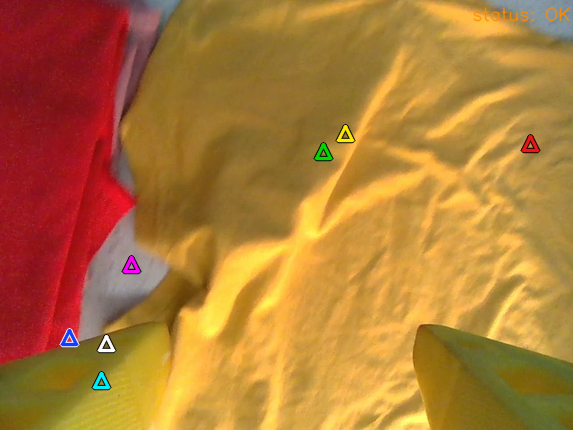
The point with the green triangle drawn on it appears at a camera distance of 26.7 cm.
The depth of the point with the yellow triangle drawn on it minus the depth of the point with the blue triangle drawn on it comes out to 8.9 cm.
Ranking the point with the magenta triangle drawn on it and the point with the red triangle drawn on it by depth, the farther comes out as the point with the red triangle drawn on it.
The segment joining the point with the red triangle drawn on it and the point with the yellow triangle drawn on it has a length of 20.2 cm.
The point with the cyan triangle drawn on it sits 6.3 cm from the camera.
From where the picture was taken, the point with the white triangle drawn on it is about 7.8 cm away.
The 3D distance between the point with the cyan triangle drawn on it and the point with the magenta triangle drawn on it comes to 18.0 cm.
